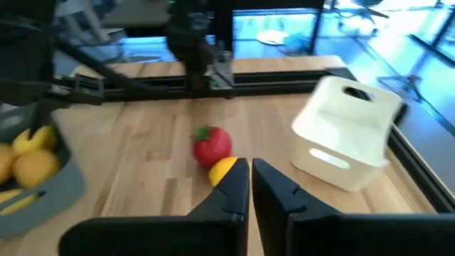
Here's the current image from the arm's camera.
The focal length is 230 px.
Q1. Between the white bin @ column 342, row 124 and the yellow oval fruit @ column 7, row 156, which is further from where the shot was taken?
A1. The white bin.

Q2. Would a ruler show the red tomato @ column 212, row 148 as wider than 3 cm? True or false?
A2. True.

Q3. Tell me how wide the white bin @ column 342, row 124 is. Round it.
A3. 15 cm.

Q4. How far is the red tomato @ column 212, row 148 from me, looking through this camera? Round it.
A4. 36 cm.

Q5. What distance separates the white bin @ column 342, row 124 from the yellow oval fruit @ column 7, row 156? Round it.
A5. 59 cm.

